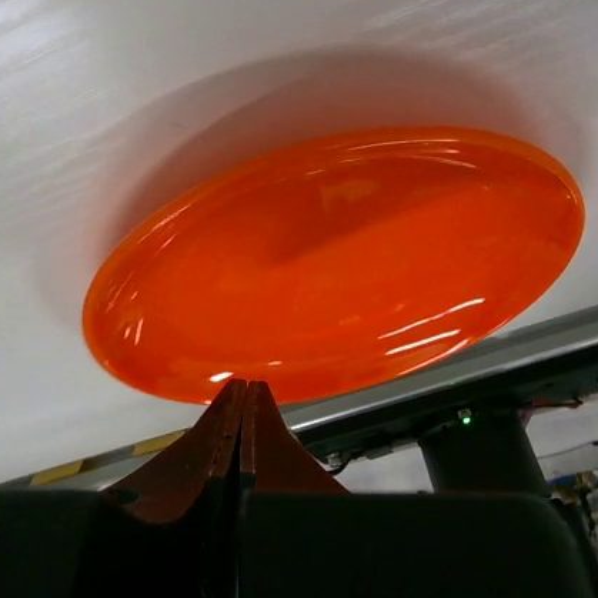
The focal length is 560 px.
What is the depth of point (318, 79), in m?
0.12
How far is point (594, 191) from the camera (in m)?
0.17
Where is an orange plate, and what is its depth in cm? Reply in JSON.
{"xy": [340, 261], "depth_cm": 16.9}
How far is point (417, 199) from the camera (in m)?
0.15
